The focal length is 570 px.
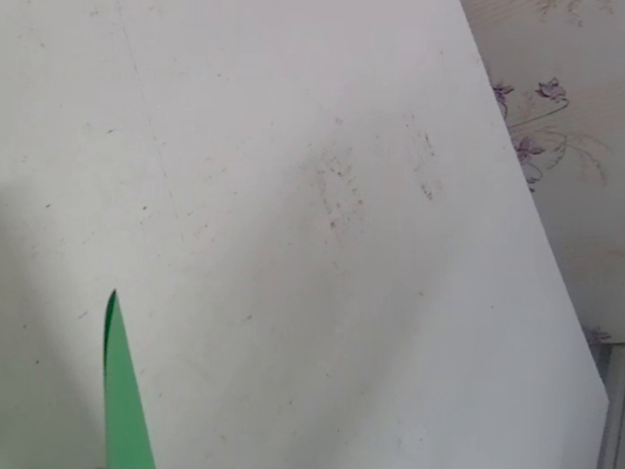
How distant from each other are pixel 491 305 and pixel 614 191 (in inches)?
9.83

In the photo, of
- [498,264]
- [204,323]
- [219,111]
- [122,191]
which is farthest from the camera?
[498,264]

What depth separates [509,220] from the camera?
472mm

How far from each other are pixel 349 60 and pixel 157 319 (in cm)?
19.1

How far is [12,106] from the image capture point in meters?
0.141

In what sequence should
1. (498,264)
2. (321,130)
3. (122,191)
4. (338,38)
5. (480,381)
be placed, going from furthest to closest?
(498,264), (480,381), (338,38), (321,130), (122,191)

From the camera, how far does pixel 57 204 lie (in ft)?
0.492

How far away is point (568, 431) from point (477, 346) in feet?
0.448

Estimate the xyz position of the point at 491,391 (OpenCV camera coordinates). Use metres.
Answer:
(0.092, 0.081, 0.388)

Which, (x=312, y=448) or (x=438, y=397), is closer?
(x=312, y=448)

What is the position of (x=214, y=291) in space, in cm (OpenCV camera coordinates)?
(-3.4, 1.9, 20.1)

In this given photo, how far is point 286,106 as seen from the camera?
260 mm

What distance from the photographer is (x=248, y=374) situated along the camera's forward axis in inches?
8.27

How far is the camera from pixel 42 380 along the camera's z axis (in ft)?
0.460

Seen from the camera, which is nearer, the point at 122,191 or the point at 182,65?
the point at 122,191

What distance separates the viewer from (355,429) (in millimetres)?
262

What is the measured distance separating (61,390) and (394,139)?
245 mm

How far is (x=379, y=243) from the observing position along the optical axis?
12.12 inches

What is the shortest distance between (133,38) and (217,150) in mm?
50

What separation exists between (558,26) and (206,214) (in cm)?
45.5

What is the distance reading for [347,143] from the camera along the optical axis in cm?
30.0

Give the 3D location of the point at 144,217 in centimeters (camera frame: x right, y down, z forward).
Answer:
(-5.3, -0.5, 17.8)
